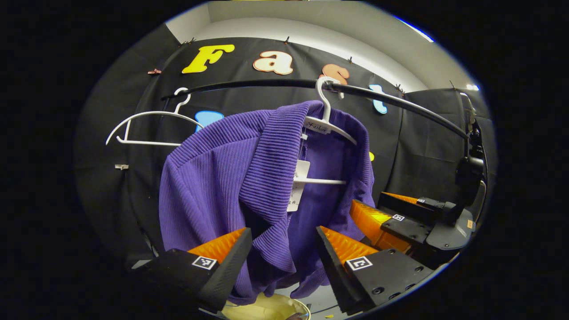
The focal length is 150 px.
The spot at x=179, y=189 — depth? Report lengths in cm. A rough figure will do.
Somewhere near 12 centimeters.

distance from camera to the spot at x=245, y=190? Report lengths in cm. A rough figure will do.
Maybe 14 centimeters.

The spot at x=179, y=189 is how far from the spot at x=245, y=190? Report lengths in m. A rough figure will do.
I get 0.07 meters.

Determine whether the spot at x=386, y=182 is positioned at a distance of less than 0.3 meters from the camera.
no

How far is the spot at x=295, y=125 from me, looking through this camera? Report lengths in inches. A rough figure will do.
6 inches.

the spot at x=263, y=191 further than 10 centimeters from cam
yes

